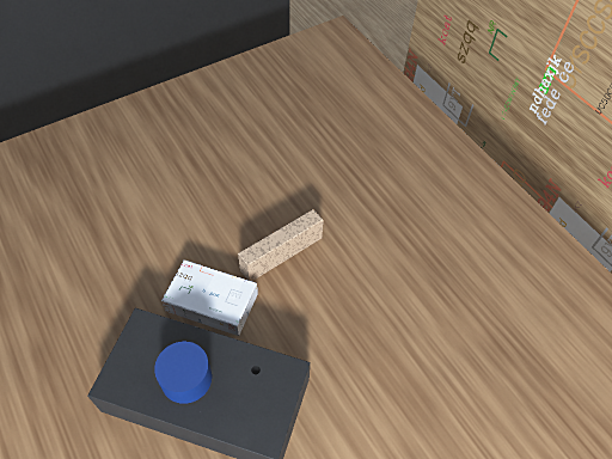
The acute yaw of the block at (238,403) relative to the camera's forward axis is 74°.
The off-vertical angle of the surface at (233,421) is 90°.
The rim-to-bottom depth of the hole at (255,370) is 1 cm.
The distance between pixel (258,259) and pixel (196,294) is 6 cm.
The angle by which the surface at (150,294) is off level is 0°.
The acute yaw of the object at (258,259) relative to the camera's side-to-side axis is 37°.
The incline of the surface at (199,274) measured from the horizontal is 0°.
